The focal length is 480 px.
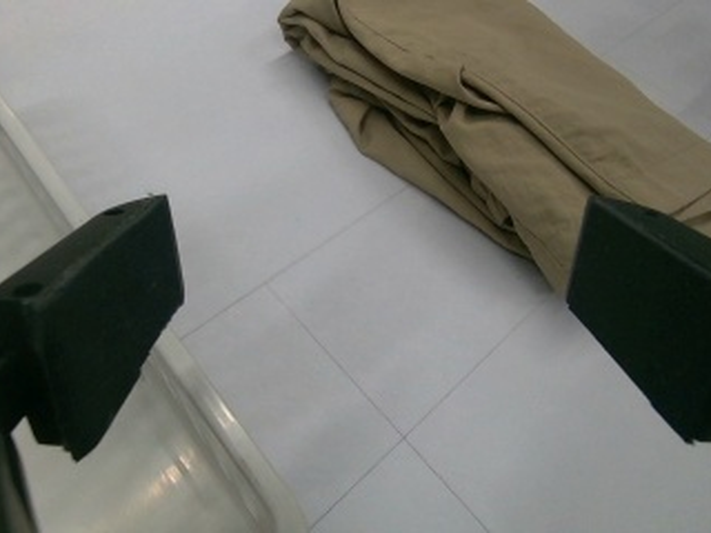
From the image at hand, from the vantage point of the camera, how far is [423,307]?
0.746 ft

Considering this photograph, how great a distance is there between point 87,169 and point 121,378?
8.18 inches

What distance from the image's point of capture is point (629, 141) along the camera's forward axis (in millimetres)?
217

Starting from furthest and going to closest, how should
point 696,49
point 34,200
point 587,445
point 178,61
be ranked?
point 696,49 > point 178,61 > point 34,200 > point 587,445

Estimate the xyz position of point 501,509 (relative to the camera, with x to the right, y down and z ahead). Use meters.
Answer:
(0.055, 0.092, 0.183)

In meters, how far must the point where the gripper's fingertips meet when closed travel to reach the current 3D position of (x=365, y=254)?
0.132

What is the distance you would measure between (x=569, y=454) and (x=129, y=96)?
0.972 feet

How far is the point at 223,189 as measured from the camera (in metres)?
0.251

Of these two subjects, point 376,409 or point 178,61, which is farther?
point 178,61

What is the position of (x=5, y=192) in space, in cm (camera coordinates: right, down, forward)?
(-17.4, -3.7, 23.2)

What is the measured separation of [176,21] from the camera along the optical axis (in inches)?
12.91

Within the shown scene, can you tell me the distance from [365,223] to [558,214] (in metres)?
0.092

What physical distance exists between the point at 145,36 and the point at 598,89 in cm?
28.0

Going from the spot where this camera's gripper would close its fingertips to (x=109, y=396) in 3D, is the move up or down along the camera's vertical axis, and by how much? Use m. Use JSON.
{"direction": "down", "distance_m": 0.026}

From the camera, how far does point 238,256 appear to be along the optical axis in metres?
0.230

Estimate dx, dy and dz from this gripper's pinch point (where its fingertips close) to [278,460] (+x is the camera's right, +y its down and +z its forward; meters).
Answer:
(-0.030, 0.078, 0.074)

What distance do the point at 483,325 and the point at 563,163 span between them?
8.1 cm

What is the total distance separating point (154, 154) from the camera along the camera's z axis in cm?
25.9

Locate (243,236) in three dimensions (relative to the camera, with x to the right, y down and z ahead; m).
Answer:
(-0.056, -0.015, 0.237)

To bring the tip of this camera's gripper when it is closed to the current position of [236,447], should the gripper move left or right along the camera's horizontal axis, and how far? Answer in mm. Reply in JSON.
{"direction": "left", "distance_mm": 27}

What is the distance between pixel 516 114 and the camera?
0.728 ft

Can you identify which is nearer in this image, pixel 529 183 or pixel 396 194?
pixel 529 183

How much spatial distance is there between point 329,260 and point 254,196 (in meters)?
0.055

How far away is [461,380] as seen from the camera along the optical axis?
209 mm

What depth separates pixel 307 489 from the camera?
0.178 m

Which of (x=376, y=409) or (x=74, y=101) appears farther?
(x=74, y=101)

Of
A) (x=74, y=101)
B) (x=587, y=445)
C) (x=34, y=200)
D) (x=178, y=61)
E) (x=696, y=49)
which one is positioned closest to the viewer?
(x=587, y=445)
